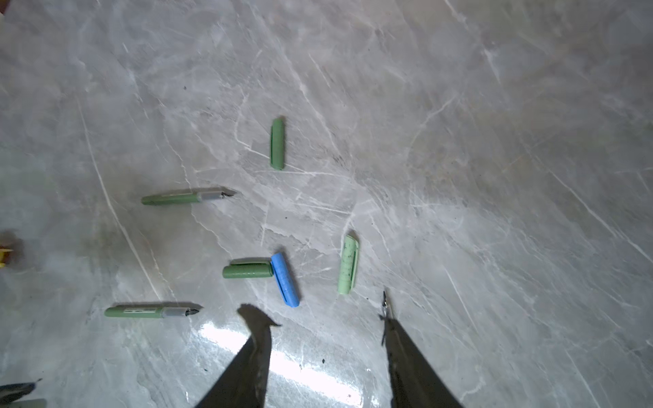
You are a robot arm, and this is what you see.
Relative to the gripper, the pale green pen cap at pixel (350, 247) is on the right.
The pale green pen cap at pixel (350, 247) lies ahead of the gripper tips, along the gripper axis, by 13.9 cm.
